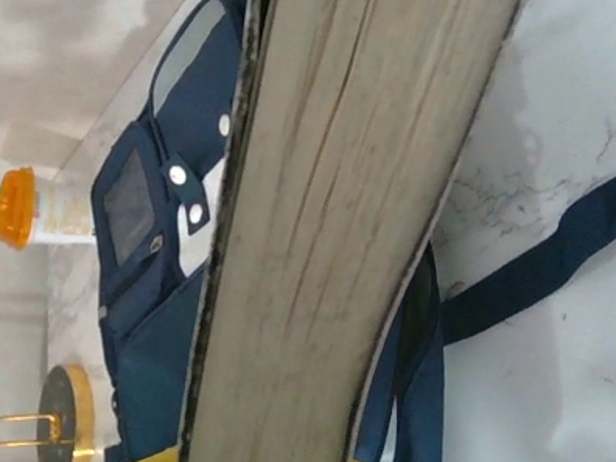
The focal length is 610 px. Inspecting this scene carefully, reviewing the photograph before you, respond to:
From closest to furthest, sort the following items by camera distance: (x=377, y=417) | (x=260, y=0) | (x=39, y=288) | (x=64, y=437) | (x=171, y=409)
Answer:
1. (x=260, y=0)
2. (x=377, y=417)
3. (x=171, y=409)
4. (x=64, y=437)
5. (x=39, y=288)

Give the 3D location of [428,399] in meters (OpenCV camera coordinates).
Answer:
(0.056, 0.078, 0.289)

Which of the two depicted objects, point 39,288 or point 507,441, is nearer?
point 507,441

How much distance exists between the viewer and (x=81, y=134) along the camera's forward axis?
0.824 meters

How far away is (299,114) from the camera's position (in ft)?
0.164

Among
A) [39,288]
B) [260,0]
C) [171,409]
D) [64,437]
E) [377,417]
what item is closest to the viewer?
[260,0]

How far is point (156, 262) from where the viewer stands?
1.523ft

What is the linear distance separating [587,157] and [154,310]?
30.3cm

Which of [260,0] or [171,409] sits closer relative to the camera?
[260,0]

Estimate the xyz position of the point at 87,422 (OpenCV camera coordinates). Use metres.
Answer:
(-0.251, 0.218, 0.673)

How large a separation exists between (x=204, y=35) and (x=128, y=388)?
10.74 inches

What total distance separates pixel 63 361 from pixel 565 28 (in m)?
0.714

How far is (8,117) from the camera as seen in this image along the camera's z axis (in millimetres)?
756

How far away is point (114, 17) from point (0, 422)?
587 mm

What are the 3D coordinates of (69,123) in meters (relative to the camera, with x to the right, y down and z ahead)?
(-0.319, -0.144, 0.795)

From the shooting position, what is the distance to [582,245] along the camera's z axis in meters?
0.273

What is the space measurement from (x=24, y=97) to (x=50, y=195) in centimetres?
14.0

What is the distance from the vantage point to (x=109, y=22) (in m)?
0.638

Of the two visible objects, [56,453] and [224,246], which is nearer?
[224,246]

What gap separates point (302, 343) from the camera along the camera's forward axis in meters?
0.054

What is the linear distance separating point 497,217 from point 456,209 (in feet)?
0.082

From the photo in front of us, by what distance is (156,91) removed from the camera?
49.1cm

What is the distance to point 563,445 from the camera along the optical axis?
27.2 centimetres
